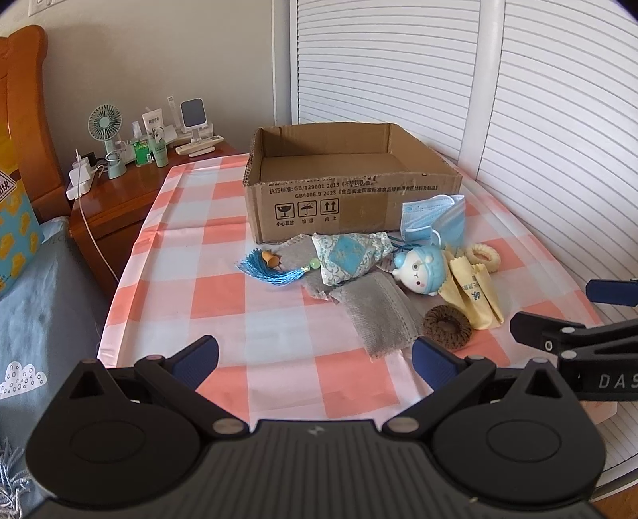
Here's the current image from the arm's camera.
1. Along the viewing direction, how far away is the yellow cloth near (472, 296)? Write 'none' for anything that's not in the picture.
251 millimeters, roughly.
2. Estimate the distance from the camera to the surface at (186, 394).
Approximately 74 millimeters.
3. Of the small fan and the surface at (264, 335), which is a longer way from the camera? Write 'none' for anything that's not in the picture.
I think the small fan.
